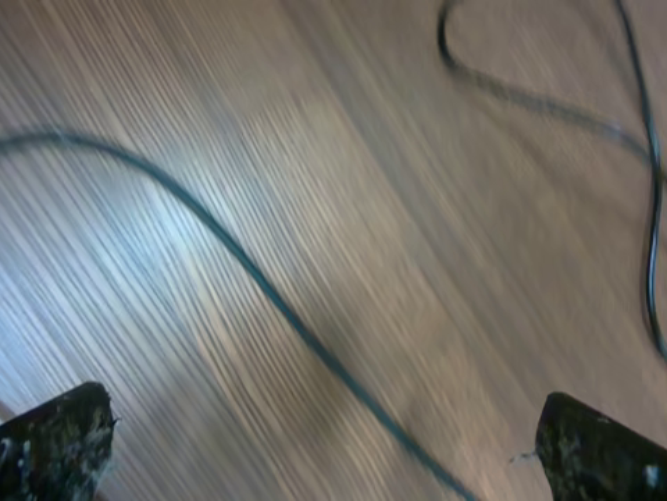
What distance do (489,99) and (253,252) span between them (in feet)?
0.48

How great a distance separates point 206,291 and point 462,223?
0.414 ft

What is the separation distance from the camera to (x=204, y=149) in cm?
19.8

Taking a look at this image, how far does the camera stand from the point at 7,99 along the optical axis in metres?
0.18

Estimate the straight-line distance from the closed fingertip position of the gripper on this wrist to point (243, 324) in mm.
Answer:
106

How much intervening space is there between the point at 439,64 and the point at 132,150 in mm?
155

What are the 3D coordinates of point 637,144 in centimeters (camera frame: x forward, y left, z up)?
(25.6, -17.4, 6.1)

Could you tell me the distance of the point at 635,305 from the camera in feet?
0.80

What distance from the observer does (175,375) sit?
185 mm

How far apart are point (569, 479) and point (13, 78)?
0.23 metres

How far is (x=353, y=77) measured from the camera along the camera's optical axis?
219 mm

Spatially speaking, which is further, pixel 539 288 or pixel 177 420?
pixel 539 288

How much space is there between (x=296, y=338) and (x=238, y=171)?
0.257 feet

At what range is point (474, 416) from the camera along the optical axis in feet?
0.70

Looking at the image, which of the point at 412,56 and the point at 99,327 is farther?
the point at 412,56

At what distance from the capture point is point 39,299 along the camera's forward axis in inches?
6.94

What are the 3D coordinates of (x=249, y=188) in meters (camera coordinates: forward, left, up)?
(0.201, 0.037, 0.028)

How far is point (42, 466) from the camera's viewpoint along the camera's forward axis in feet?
0.24

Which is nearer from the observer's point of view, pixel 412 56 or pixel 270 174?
pixel 270 174

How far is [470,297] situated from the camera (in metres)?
0.22

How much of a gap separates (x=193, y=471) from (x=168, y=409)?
27 mm

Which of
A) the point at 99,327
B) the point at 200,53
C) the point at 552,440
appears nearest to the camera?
the point at 552,440

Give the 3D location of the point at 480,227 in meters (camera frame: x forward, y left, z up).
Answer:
(0.227, -0.074, 0.011)

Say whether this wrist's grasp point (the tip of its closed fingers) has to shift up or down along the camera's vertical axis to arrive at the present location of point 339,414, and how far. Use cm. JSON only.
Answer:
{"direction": "down", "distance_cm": 3.8}

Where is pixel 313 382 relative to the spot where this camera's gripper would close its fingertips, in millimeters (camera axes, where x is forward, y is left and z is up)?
(103, 8, -24)

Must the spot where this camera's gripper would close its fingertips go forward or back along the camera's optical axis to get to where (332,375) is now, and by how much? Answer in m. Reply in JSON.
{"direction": "forward", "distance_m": 0.105}

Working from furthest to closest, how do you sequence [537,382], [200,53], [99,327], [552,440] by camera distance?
1. [537,382]
2. [200,53]
3. [99,327]
4. [552,440]
